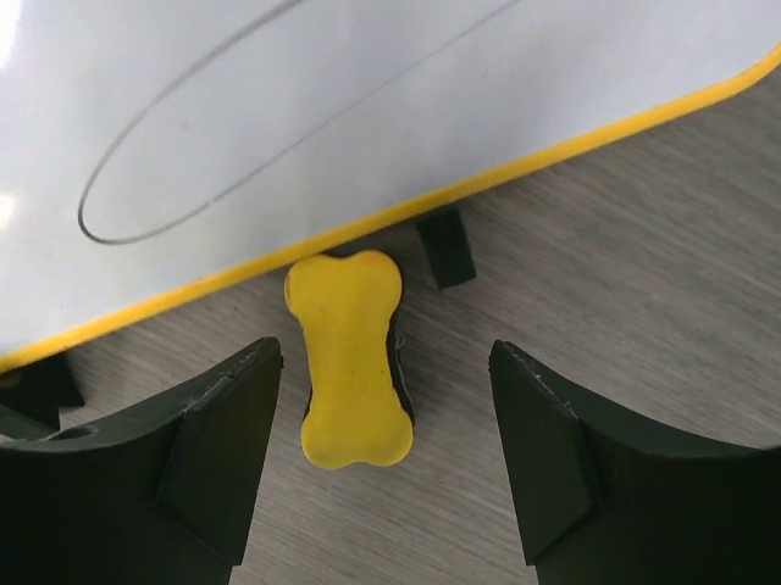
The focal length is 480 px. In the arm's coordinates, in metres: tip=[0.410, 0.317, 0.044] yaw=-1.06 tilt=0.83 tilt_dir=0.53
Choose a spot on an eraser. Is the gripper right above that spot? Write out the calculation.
Eraser: pixel (352, 366)
Spot straight below the gripper: (383, 346)
Offset right in the image ~ -0.011 m
Offset up in the image ~ -0.007 m
Image right, in the arm's axes = (cos(yaw), sin(yaw)) = (cos(-1.06), sin(-1.06)) = (0.489, -0.872)
Image up, in the arm's axes = (-sin(yaw), cos(yaw)) = (0.872, 0.489)
Move = offset right * image right + offset up * image up = -0.011 * (0.489, -0.872) + (-0.007) * (0.872, 0.489) = (-0.011, 0.006) m
Target = tip + move = (0.410, 0.317) + (-0.011, 0.006) = (0.399, 0.323) m
Distance to move = sqrt((-0.011)**2 + 0.006**2) = 0.013 m
Lined up (within 0.02 m)? 0.013 < 0.02, so yes
